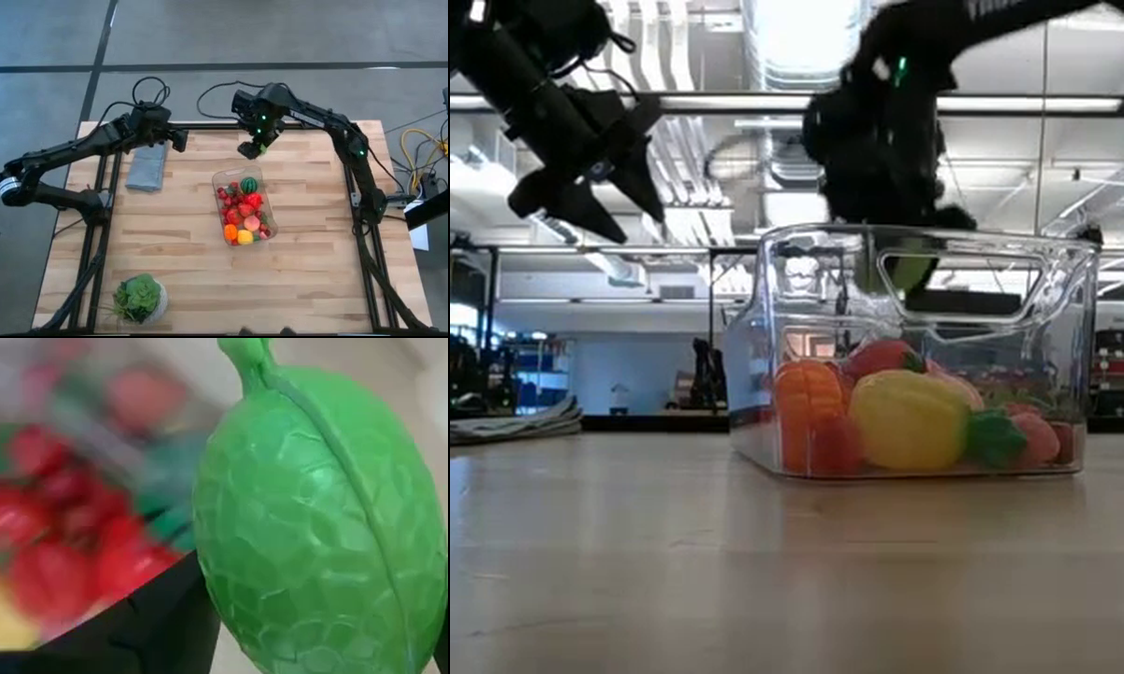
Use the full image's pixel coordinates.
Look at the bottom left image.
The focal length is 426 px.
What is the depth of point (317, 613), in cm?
6.8
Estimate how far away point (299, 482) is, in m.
0.067
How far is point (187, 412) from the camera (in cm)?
23.8
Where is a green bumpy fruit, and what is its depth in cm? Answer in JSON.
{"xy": [319, 537], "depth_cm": 6.6}
